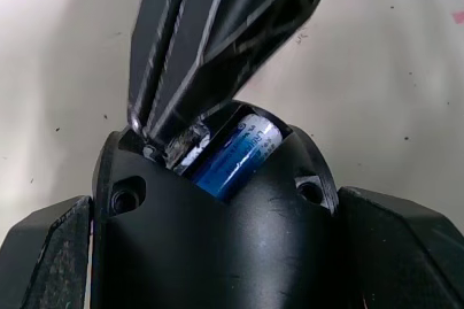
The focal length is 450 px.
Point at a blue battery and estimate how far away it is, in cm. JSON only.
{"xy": [256, 138], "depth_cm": 9.5}
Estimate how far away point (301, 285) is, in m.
0.088
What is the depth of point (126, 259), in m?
0.088
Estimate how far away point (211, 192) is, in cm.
9.1
